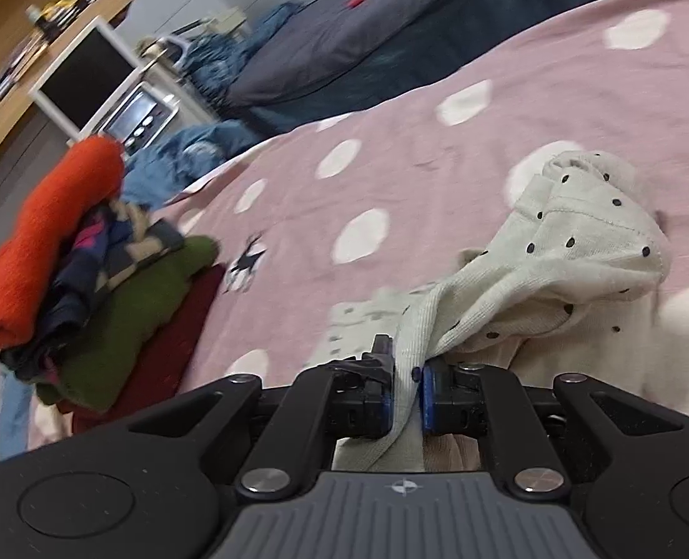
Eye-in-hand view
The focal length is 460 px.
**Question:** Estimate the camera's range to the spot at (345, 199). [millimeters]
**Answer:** The depth is 529 millimeters.

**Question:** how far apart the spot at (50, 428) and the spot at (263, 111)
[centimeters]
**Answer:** It's about 135 centimeters.

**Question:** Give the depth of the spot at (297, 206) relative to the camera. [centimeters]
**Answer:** Maybe 60 centimeters.

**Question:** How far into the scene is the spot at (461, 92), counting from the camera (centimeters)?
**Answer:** Somewhere near 48 centimeters.

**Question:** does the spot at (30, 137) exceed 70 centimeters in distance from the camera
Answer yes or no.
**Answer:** yes

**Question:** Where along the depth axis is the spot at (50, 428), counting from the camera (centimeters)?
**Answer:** It's about 65 centimeters away.

